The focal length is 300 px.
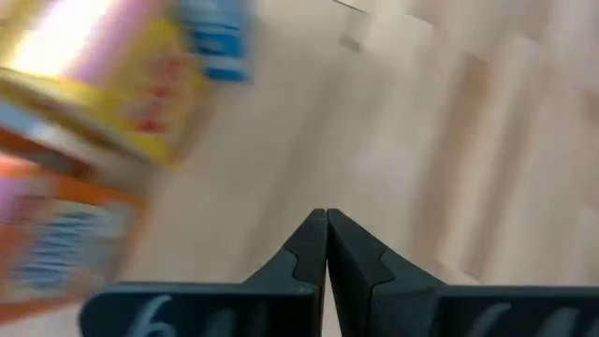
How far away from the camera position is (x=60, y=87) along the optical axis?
0.427 feet

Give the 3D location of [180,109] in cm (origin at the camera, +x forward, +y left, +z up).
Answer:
(20.5, 8.2, 4.2)

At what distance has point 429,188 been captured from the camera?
0.979ft

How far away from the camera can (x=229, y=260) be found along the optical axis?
233mm

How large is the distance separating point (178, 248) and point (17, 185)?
119 mm

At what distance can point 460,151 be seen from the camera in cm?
30.9

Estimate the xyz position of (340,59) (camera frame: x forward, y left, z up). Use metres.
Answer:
(0.280, -0.036, 0.103)

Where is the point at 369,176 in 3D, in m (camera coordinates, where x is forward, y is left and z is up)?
(0.300, -0.067, -0.005)

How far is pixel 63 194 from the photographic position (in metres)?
0.154

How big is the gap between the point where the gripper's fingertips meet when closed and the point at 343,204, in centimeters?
18.6

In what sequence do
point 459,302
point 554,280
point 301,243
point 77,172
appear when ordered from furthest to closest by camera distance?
point 554,280 → point 77,172 → point 301,243 → point 459,302

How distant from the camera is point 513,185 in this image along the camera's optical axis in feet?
0.989

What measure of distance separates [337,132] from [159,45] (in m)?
0.191

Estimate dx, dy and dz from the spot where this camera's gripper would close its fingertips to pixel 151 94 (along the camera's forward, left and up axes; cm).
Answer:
(5.8, 9.3, 6.2)

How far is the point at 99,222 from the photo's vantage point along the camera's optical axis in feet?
0.610

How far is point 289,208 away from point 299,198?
0.013 metres

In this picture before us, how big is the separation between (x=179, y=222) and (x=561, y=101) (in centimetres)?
40.6

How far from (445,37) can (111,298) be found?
1.302 ft

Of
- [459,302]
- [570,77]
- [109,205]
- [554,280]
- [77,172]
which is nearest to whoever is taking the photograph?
[459,302]

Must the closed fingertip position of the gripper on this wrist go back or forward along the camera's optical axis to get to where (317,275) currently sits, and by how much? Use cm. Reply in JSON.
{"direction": "back", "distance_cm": 4.9}

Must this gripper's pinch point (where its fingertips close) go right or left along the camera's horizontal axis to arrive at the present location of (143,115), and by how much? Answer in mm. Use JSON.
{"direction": "left", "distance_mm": 99}

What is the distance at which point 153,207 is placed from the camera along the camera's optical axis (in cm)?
23.9

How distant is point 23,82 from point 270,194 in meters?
0.161

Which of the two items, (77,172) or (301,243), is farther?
(77,172)

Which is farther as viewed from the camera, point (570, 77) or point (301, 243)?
point (570, 77)

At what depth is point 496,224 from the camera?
291 millimetres

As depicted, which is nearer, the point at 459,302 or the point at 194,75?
the point at 459,302
